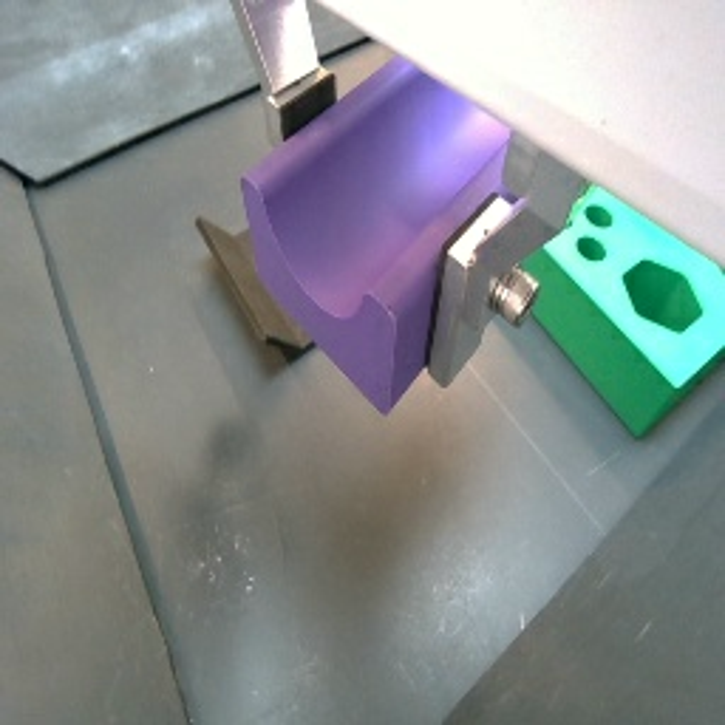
When you look at this photo, can you tell me which of the two, pixel (69,301) or pixel (587,477), is positioned farther away from the camera that took it?
Answer: Looking at pixel (69,301) and pixel (587,477), the one further back is pixel (69,301).
So how far away from us is pixel (593,293) in this picture?
Answer: The camera sees pixel (593,293) at a depth of 308 millimetres.
I need to know if pixel (250,414) is closer than 600 millimetres to the camera. (Y/N)
Answer: Y.
